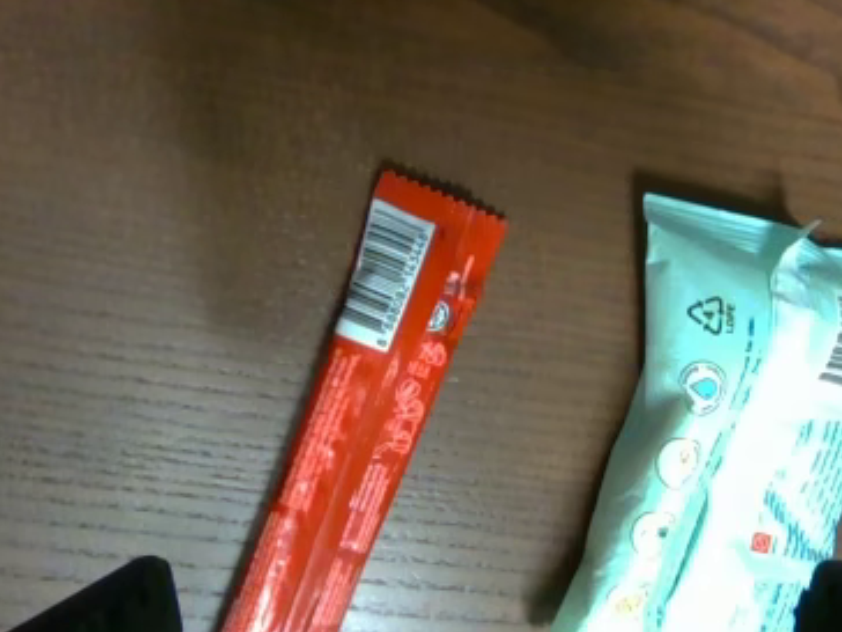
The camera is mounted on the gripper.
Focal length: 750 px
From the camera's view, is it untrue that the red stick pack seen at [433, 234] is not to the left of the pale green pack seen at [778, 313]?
Yes.
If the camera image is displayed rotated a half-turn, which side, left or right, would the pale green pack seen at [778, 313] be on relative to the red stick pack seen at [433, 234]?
Left.
